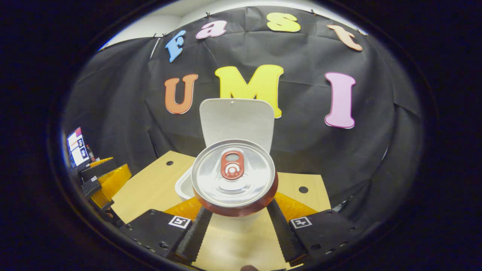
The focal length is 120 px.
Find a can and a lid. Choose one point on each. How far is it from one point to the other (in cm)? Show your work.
Can: pixel (233, 173), depth ~ 9.4 cm
Lid: pixel (235, 117), depth ~ 29.0 cm
Difference in the image plane ~ 9.2 cm
Depth difference = 29.0 - 9.4 = 19.6 cm
Total distance = sqrt(difference in the image plane**2 + depth difference**2) = sqrt(9.2**2 + 19.6**2) = 21.7 cm
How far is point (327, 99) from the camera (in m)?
0.418
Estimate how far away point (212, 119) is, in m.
0.302
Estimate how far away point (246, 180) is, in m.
0.091
